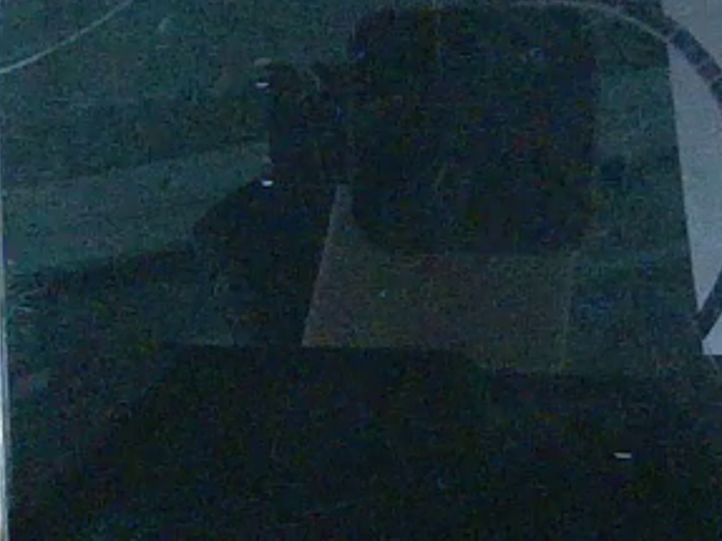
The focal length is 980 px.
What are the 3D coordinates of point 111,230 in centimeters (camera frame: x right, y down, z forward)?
(-2.2, -0.4, 8.8)

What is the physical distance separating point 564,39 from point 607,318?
2.4 centimetres

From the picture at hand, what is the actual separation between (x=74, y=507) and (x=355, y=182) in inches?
1.56

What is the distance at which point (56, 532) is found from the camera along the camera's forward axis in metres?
0.091

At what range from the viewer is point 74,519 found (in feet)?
0.299

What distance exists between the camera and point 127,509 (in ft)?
0.298

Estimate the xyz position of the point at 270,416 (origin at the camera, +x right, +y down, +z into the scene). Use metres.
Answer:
(-0.008, 0.013, 0.089)

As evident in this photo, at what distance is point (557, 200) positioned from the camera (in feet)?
0.279

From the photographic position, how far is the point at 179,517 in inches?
3.57

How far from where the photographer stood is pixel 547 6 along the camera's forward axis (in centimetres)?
8.3

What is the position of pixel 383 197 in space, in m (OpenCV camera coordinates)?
(0.002, -0.006, 0.086)

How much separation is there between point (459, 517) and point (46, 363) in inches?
1.57

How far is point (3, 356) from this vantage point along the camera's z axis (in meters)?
0.090

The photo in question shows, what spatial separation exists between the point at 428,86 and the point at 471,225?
13mm

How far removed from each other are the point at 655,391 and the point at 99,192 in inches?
2.07

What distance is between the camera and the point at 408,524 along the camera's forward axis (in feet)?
0.294

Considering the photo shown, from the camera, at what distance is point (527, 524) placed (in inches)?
3.50
